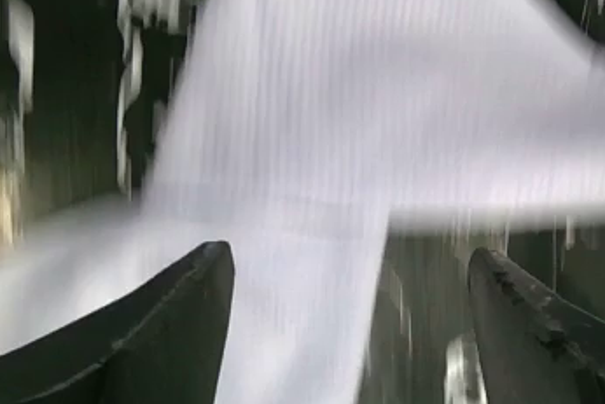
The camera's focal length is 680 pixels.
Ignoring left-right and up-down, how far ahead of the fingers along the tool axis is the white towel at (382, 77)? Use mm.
Around 149 millimetres.
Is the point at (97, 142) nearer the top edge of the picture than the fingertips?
Yes.
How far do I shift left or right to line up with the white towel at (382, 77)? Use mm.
11 millimetres right.
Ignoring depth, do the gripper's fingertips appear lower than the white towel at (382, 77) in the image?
Yes.
